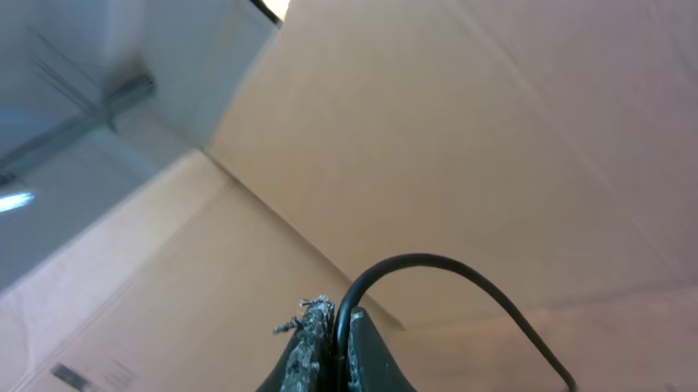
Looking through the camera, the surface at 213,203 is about 98.8 centimetres away.
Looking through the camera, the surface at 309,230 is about 94.4 centimetres away.
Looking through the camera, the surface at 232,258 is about 95.4 centimetres away.
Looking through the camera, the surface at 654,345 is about 52.7 centimetres away.
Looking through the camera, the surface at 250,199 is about 103.5 centimetres away.
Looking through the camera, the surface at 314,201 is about 85.3 centimetres away.
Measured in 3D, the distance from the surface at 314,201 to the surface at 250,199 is 27.3 centimetres.
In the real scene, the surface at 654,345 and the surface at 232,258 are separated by 88.1 centimetres, point to point.
